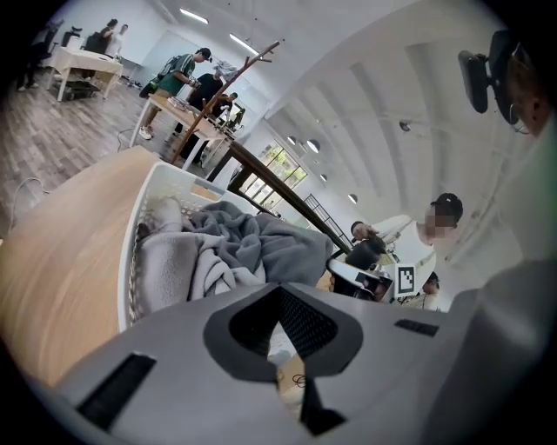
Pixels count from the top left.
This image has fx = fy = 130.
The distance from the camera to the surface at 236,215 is 308 millimetres.
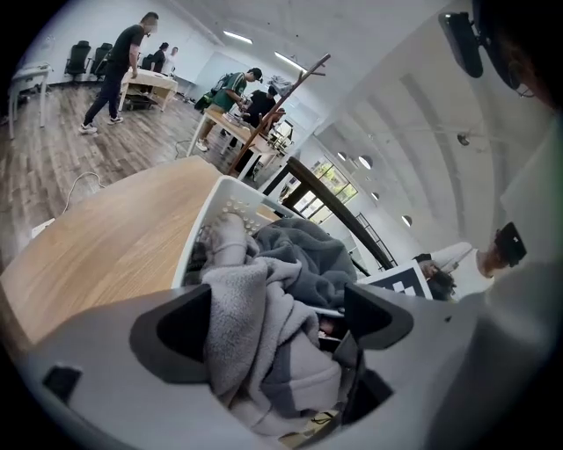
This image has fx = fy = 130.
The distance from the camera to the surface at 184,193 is 381 millimetres.
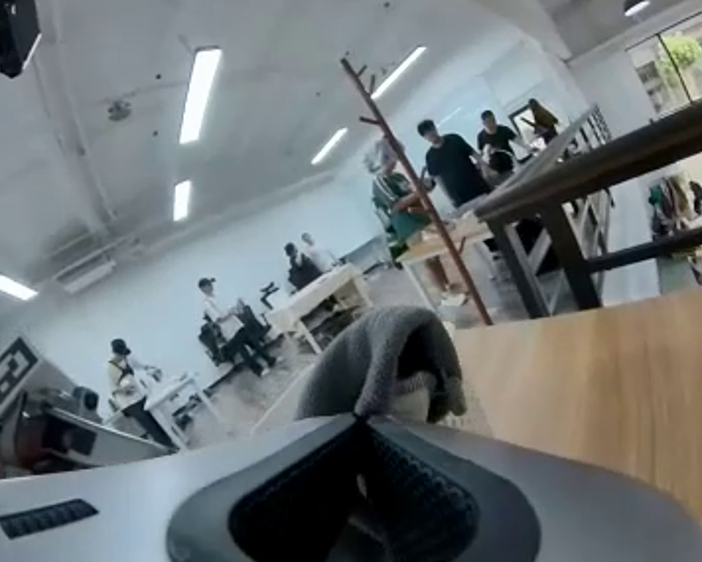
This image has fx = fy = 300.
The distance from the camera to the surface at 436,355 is 120 millimetres.
